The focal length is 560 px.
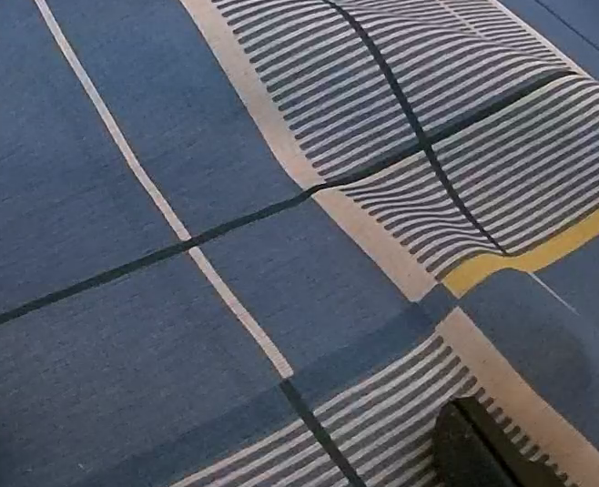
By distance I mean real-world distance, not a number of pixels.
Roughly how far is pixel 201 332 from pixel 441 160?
0.288 feet

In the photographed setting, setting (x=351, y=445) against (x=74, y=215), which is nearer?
(x=351, y=445)

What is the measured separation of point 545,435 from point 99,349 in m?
0.095

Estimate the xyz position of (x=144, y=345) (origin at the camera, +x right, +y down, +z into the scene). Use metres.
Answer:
(-0.034, 0.023, 0.118)

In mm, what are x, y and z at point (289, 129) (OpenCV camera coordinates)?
(-3, -33, 160)

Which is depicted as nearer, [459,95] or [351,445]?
[351,445]

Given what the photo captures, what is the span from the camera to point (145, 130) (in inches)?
6.09

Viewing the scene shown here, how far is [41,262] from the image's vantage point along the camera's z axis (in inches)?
4.97

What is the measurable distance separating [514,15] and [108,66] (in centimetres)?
19.7

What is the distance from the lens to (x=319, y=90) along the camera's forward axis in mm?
158

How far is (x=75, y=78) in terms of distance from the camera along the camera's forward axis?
15.0 centimetres

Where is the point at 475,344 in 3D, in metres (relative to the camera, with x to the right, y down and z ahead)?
(0.039, 0.022, 0.116)

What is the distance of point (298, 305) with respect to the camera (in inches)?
5.07

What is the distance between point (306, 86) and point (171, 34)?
42mm

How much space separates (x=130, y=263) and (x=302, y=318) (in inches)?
1.70

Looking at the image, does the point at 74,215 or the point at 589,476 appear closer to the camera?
the point at 589,476

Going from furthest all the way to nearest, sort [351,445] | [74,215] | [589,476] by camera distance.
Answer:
[74,215] > [351,445] > [589,476]

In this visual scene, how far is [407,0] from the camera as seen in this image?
22.7 cm

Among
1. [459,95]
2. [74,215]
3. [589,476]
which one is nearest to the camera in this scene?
[589,476]

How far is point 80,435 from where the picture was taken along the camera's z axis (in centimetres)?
10.3

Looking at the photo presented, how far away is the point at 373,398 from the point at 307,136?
0.258ft

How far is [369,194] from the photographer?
0.154 meters

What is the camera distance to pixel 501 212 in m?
0.158
